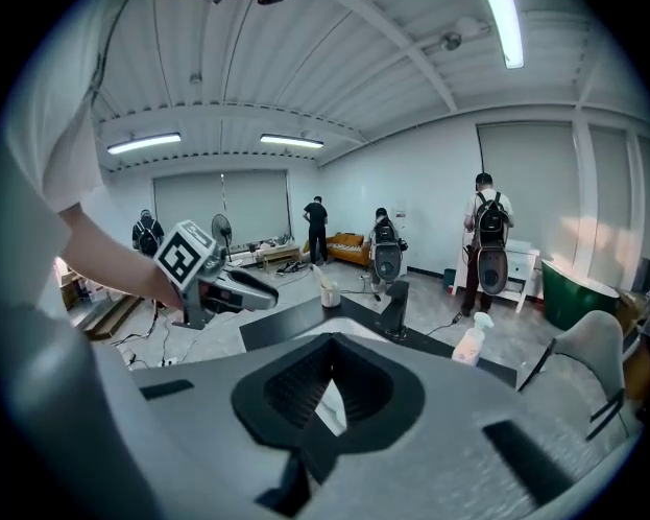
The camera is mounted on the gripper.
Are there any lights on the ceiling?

Yes, there are long, bright lights on the ceiling.

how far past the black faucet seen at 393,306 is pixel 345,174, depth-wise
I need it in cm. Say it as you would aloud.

three hundred forty-seven centimetres

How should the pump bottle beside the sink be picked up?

Grip it around the body and keep it upright, without pressing down on the pump top.

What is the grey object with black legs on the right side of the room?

It is a chair.

